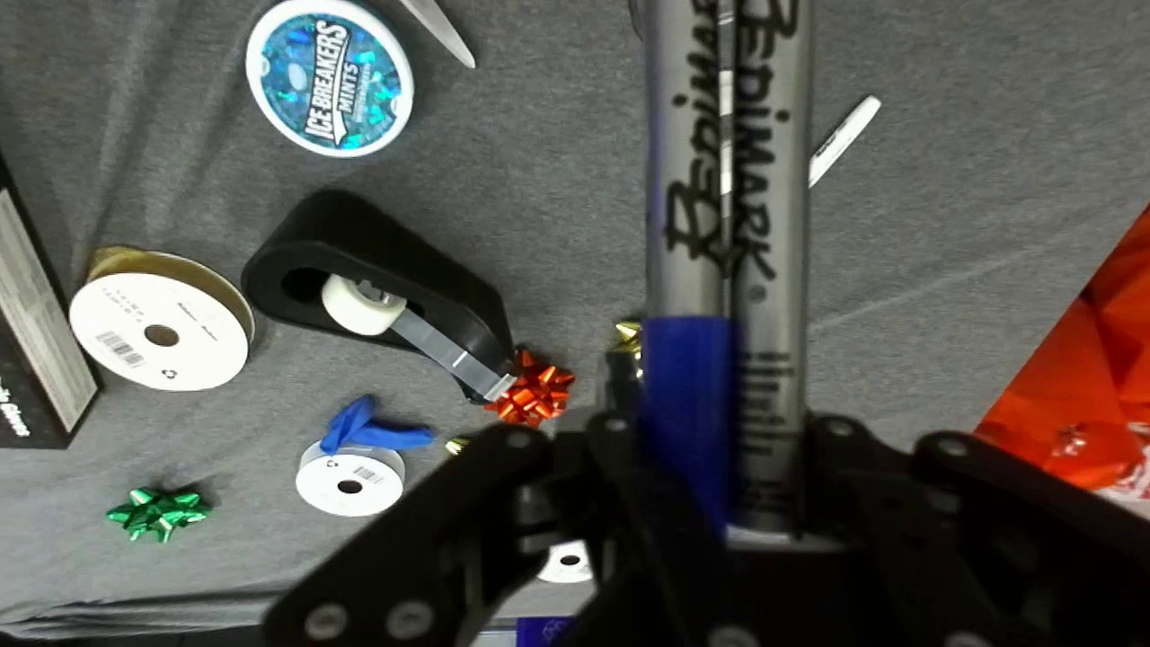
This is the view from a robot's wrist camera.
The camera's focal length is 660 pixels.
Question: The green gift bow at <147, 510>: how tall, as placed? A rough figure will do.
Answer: About 3cm.

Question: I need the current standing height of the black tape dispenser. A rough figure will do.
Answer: About 7cm.

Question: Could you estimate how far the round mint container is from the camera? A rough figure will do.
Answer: About 32cm.

